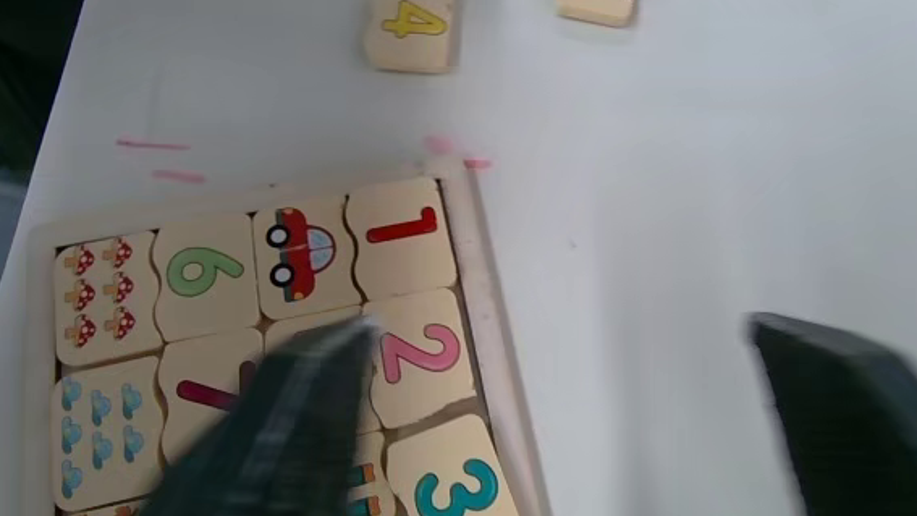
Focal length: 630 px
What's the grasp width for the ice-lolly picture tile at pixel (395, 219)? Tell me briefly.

The width across the ice-lolly picture tile at pixel (395, 219) works out to 2.6 cm.

